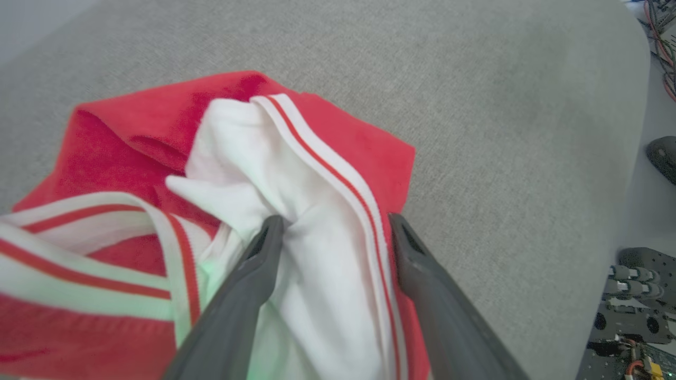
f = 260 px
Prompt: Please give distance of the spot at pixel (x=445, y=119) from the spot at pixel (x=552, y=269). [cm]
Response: 12.4

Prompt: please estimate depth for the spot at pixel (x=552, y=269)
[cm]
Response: 16.8

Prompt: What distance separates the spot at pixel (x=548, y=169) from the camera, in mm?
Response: 193

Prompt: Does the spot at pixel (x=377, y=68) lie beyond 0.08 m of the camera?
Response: Yep.

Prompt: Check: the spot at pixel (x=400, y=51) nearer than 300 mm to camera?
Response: Yep.

